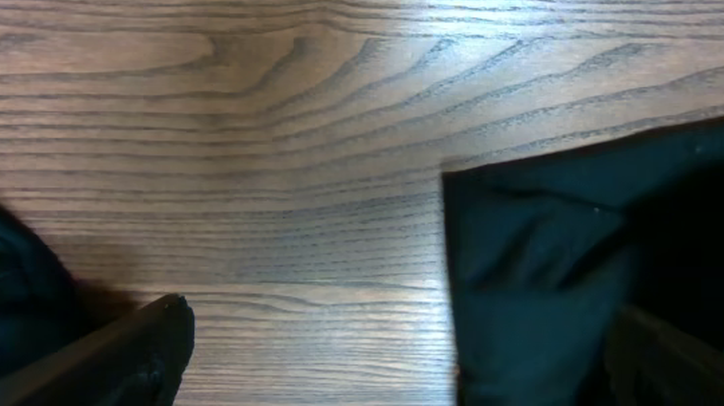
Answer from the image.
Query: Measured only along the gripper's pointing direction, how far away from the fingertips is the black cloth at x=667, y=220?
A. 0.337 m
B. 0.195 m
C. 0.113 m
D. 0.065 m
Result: C
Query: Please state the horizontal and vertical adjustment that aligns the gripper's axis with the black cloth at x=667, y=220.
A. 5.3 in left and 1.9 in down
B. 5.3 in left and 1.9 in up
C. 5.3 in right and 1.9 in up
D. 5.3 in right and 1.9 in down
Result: D
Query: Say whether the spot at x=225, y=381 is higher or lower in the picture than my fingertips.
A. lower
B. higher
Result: A
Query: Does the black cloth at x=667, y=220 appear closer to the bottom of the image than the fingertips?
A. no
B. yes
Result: A
